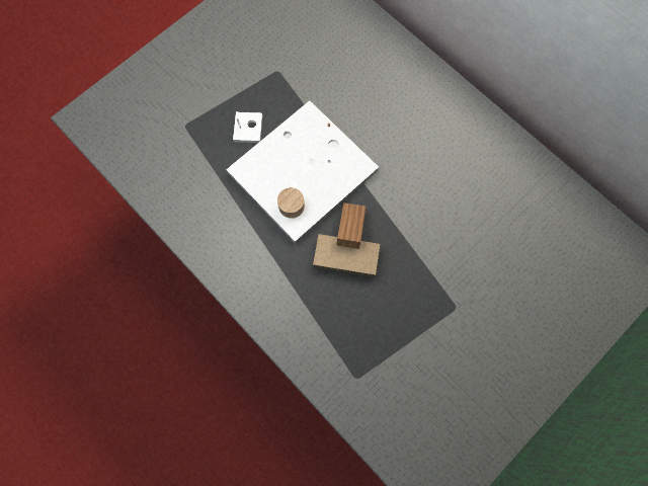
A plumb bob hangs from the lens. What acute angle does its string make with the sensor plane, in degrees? 74°
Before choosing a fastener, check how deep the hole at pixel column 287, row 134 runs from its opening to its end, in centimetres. 1 centimetre
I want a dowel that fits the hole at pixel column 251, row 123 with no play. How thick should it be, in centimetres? 2 centimetres
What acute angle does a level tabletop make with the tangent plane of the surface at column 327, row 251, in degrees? 0°
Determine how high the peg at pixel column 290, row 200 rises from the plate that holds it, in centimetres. 3 centimetres
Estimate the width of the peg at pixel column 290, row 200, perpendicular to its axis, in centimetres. 5 centimetres
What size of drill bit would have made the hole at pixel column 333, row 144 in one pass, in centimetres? 2 centimetres
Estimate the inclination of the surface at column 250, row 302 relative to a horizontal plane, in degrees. 0°
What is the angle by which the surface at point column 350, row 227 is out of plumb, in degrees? 69°
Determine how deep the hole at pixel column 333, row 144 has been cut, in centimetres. 1 centimetre
